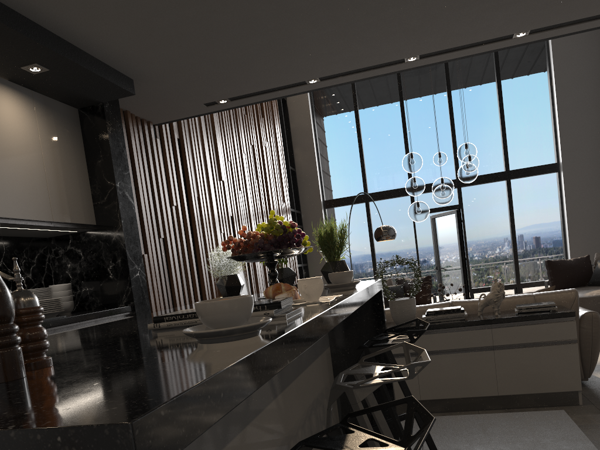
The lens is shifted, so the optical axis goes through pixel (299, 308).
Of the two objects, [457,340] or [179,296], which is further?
[179,296]

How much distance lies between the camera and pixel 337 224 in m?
10.2

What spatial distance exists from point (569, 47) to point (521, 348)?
7366 millimetres

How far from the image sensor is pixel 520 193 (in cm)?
933

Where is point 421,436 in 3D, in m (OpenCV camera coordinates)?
(0.20, 0.21, 0.86)

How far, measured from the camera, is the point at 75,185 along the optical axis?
11.3ft

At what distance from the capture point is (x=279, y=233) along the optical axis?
213cm

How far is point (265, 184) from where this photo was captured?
742 centimetres

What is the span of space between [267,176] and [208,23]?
464 centimetres

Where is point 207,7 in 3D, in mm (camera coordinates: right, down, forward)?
(-475, -1550, 2640)

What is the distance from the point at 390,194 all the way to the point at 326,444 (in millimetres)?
9275

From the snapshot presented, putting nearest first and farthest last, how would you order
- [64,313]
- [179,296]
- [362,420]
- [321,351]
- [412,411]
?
1. [412,411]
2. [362,420]
3. [321,351]
4. [64,313]
5. [179,296]

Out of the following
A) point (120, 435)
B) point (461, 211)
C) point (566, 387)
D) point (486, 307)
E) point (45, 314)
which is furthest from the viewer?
point (461, 211)

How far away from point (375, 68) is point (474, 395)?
8.44ft

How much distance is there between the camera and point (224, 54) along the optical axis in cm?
323

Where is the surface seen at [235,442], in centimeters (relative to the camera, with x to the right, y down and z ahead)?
(-17, 35, 134)

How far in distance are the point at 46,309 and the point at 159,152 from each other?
1.87 metres

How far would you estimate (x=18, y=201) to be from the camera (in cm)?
294

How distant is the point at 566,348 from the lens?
3728 millimetres

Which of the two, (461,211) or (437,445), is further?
(461,211)

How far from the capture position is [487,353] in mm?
3864

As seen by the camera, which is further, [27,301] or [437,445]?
[437,445]

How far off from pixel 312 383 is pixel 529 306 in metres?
2.39
